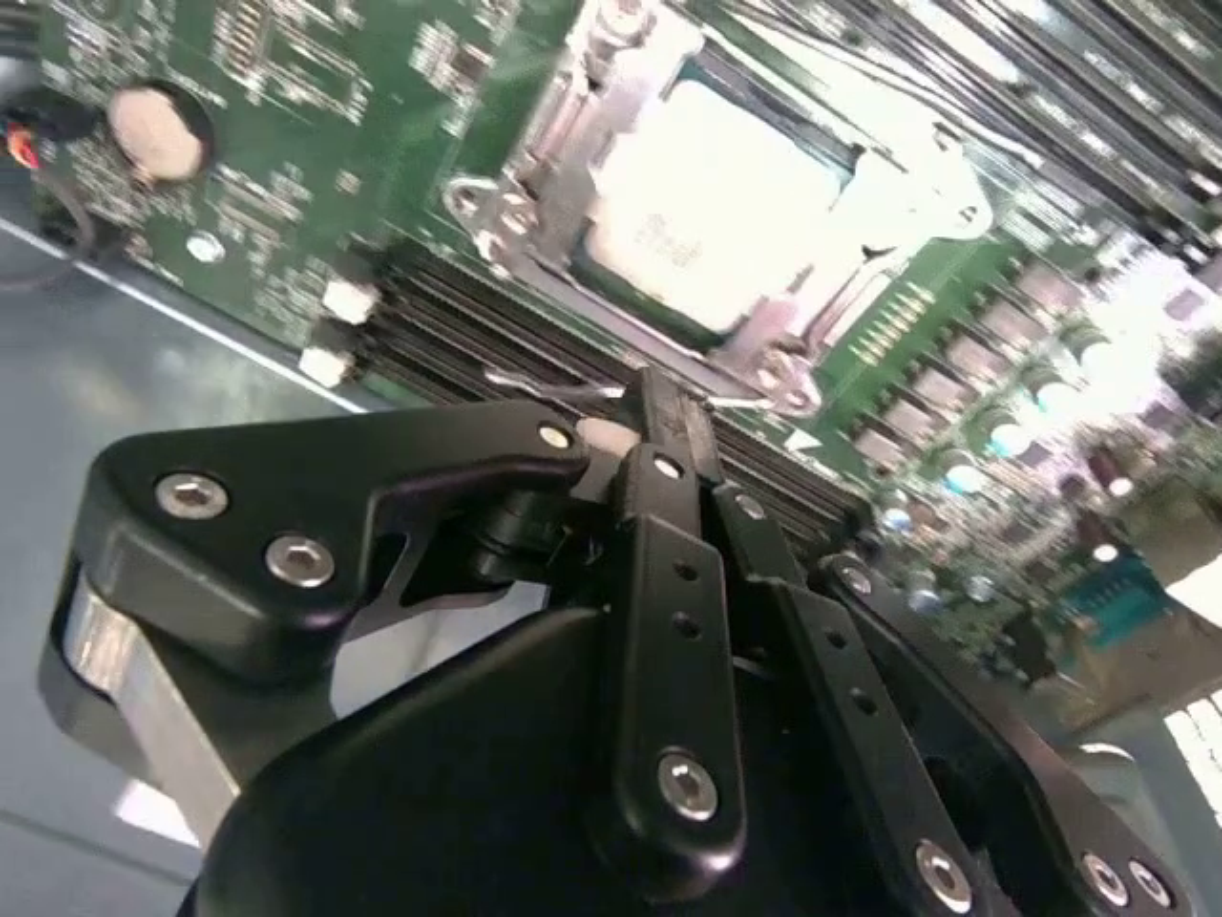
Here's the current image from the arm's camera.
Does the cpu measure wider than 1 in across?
Yep.
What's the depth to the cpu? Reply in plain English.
The cpu appears at a camera distance of 6.2 in.
